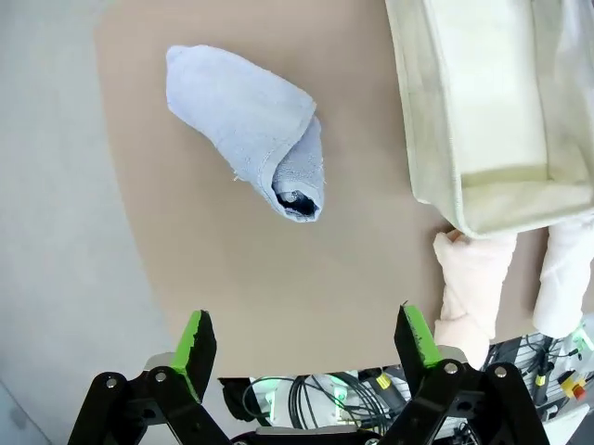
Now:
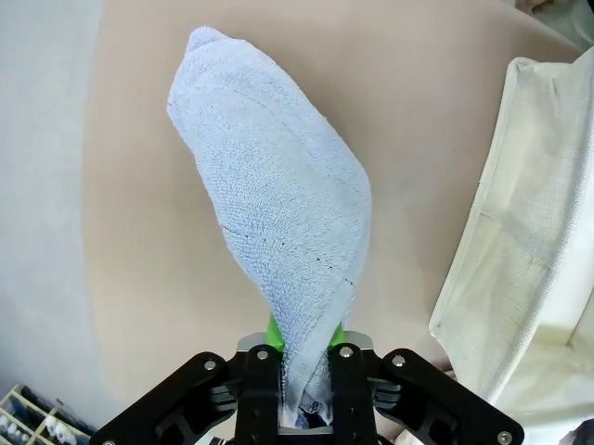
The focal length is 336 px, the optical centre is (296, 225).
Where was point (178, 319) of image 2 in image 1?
[226, 265]
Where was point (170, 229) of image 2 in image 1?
[198, 193]
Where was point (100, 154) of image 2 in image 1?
[129, 161]
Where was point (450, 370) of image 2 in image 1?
[452, 230]
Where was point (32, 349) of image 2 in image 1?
hidden
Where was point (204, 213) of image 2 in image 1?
[218, 170]
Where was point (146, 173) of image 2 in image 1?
[168, 160]
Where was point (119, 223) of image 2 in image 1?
[159, 206]
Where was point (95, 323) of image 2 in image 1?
[161, 303]
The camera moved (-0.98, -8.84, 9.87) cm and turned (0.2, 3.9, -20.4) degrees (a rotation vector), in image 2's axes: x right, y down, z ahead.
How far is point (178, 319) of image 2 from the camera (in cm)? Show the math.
In image 1: (226, 265)
Lens distortion: too large to triangulate
Depth ≈ 33.9 cm
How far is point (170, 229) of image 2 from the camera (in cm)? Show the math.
In image 1: (198, 193)
Lens distortion: too large to triangulate
Depth ≈ 30.2 cm
